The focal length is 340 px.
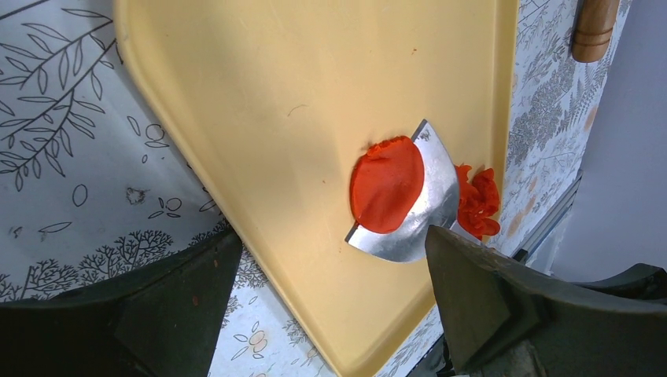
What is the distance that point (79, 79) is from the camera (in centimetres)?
9.6

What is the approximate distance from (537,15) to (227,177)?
279 mm

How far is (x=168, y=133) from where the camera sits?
0.369 feet

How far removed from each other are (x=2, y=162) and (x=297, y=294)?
0.14 m

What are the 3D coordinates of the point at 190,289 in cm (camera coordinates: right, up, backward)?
(-4.3, -2.9, -10.1)

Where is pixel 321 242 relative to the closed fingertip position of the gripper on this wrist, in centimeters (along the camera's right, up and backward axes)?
(-0.6, -0.9, -4.0)

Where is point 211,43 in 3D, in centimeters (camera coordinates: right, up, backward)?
(-4.2, 5.0, -11.3)

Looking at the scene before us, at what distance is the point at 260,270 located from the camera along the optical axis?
171mm

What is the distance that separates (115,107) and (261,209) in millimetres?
69

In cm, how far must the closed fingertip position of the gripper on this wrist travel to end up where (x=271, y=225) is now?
3.0

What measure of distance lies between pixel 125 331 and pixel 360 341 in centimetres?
22.6

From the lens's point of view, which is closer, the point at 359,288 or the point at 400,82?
the point at 400,82

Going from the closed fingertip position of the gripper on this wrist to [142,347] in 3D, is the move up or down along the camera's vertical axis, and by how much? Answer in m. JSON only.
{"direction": "down", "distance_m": 0.017}

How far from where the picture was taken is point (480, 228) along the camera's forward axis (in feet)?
0.94

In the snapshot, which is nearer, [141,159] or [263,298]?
[141,159]

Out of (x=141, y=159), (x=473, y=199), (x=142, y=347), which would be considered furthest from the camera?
(x=473, y=199)

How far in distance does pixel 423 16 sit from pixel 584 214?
2.105 ft

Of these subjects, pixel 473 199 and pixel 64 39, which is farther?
pixel 473 199

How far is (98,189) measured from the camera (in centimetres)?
11.0

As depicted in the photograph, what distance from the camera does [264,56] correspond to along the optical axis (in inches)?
5.03

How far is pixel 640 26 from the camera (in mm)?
440

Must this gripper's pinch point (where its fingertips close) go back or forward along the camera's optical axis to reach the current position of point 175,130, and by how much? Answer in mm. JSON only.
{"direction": "back", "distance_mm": 36}

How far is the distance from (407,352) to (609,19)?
0.37 m

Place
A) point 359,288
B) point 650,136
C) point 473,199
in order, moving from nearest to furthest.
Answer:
point 359,288 → point 473,199 → point 650,136

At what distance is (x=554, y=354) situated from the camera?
6.1 cm

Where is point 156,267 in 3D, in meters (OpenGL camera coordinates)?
(-0.050, -0.021, -0.094)

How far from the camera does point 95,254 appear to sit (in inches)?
4.58
